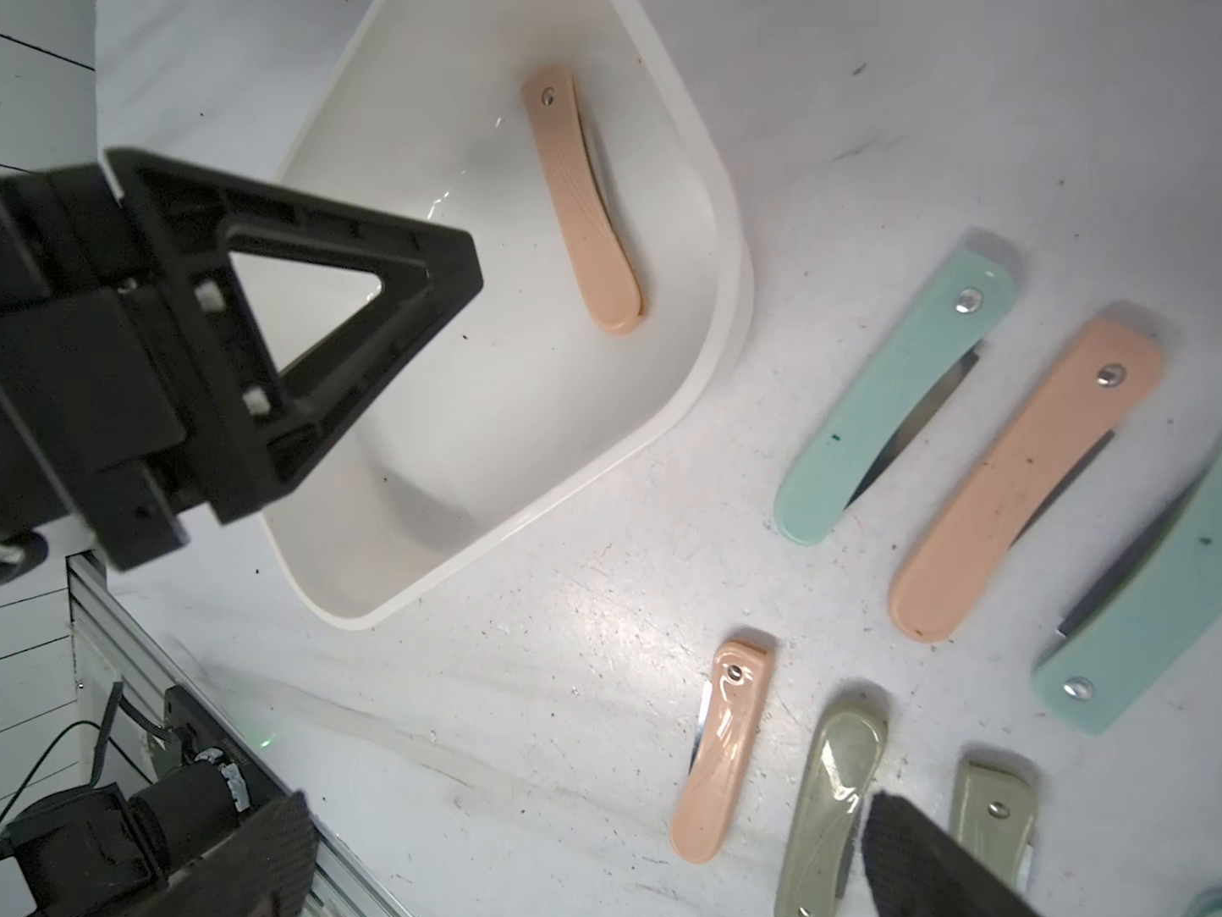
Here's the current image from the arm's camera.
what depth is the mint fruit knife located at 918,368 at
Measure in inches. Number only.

6.9

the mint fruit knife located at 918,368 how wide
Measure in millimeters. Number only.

25

